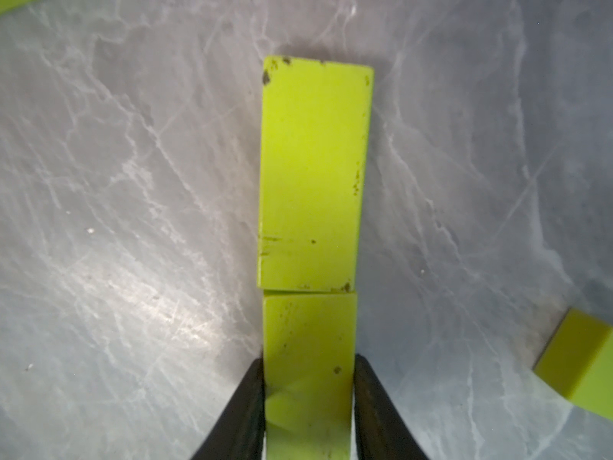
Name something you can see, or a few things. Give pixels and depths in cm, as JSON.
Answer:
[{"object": "green cube", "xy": [603, 366], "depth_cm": 9.2}, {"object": "short green block", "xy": [309, 326], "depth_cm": 8.2}, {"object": "long green brick", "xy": [311, 171], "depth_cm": 7.4}]

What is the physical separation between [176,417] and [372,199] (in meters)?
0.11

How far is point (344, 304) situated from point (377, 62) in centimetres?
7.4

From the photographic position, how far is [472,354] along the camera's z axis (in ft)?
0.34

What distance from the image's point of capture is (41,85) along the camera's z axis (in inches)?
3.07

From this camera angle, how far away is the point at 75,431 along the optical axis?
3.94 inches

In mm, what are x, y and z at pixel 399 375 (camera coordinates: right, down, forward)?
(38, 55, 105)

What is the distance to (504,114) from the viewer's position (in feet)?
0.29

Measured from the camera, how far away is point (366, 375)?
82mm

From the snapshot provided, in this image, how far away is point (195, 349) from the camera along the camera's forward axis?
3.81 inches

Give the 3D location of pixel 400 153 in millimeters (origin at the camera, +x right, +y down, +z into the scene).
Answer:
(33, -25, 89)

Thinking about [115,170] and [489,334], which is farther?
[489,334]

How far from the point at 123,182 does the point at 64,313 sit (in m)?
0.05

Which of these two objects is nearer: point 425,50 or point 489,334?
point 425,50

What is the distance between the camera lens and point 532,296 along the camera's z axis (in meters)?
0.10

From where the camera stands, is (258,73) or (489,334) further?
(489,334)

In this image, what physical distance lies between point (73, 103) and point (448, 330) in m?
0.15

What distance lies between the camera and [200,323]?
95mm
